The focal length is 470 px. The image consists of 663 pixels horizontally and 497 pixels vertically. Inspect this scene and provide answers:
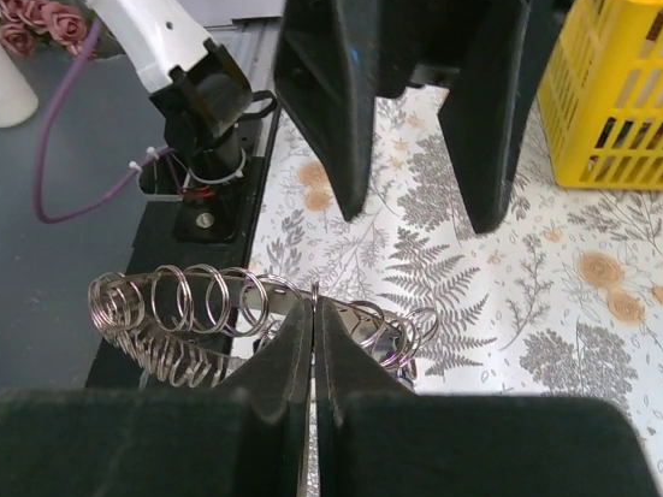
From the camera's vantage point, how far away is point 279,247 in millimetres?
485

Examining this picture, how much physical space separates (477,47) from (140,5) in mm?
321

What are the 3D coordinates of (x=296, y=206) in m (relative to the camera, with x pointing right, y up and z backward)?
(-0.038, 0.046, -0.515)

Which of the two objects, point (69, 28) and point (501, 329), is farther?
point (69, 28)

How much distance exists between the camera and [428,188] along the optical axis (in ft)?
1.696

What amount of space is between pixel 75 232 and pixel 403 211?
14.30 inches

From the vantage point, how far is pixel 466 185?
18.2 cm

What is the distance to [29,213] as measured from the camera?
54.0cm

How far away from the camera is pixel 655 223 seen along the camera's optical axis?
471 mm

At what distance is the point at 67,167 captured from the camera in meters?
0.580

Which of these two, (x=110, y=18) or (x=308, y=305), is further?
(x=110, y=18)

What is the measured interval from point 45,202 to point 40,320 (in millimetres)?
165

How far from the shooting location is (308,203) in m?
0.515

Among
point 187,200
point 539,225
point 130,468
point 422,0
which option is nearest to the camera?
point 130,468

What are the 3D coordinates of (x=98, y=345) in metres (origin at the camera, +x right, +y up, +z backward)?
(-0.220, -0.092, -0.436)

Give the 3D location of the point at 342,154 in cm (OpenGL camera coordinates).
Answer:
(0.4, 3.2, -16.2)

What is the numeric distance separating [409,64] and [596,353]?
0.321 m

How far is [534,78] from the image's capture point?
16.4 cm

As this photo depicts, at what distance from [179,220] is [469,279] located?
0.306 meters

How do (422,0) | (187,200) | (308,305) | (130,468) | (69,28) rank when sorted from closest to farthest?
(130,468)
(308,305)
(422,0)
(187,200)
(69,28)

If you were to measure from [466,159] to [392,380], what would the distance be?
12.3 cm

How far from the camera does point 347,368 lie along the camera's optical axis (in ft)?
0.292

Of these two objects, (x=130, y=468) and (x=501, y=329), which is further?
(x=501, y=329)
